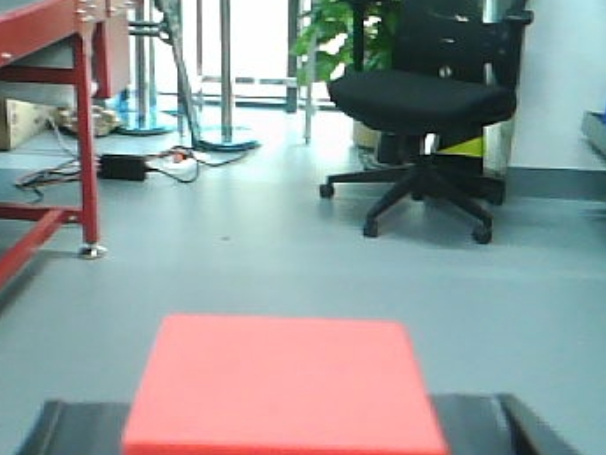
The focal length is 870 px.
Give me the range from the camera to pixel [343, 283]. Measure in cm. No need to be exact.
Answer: 241 centimetres
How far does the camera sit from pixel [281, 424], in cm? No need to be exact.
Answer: 9 centimetres
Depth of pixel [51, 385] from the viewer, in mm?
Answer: 1906 millimetres
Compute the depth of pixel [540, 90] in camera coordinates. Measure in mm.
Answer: 2912 millimetres
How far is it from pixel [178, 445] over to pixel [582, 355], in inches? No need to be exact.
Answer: 84 inches
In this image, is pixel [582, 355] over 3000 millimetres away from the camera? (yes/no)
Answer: no
